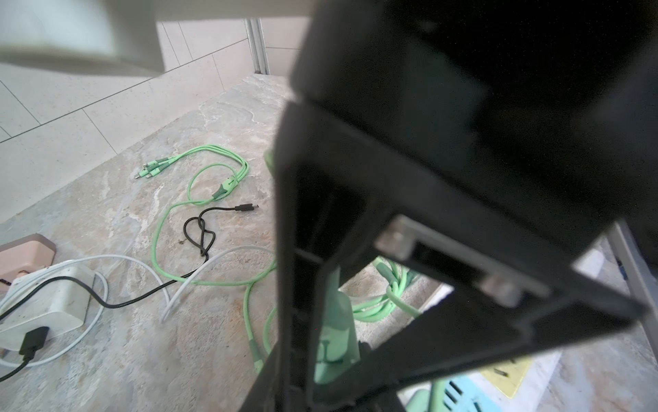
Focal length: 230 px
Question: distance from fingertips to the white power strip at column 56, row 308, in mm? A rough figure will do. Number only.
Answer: 252

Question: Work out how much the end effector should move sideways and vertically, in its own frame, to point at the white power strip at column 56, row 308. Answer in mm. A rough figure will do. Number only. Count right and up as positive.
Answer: -227, -66

